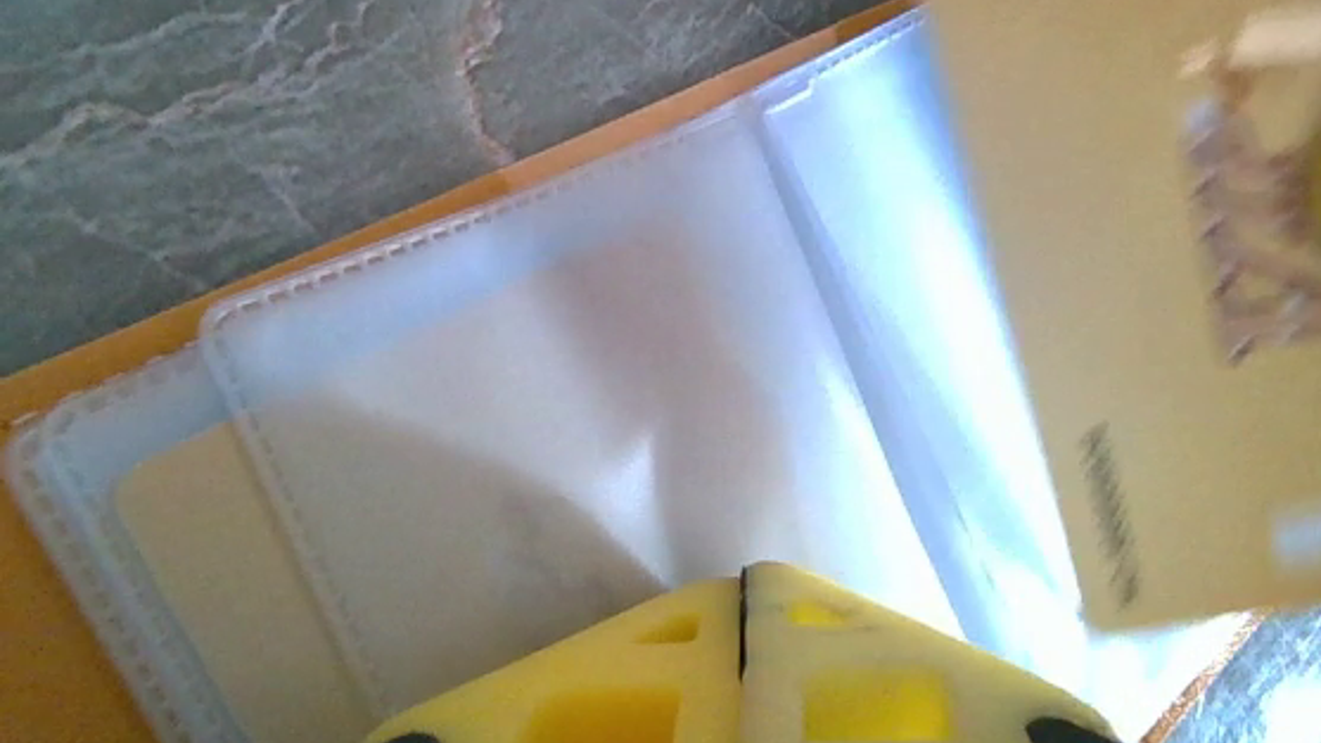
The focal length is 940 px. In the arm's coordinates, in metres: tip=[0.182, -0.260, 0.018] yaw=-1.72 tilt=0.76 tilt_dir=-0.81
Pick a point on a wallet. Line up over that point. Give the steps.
Wallet: pixel (596, 390)
Going straight down, the gripper lands at: (716, 600)
Error right in the image: about -0.016 m
Error up in the image: about 0.023 m
Image right, in the arm's axes = (cos(yaw), sin(yaw)) = (cos(-1.72), sin(-1.72)) = (-0.149, -0.989)
Image up, in the arm's axes = (-sin(yaw), cos(yaw)) = (0.989, -0.149)
Move = error right * image right + error up * image up = -0.016 * (-0.149, -0.989) + 0.023 * (0.989, -0.149) = (0.025, 0.012) m
Target = tip + move = (0.182, -0.260) + (0.025, 0.012) = (0.207, -0.248) m
Length of the move = sqrt(0.025^2 + 0.012^2) = 0.028 m
Lined up before moving (within 0.02 m)? 0.028 >= 0.02, so no
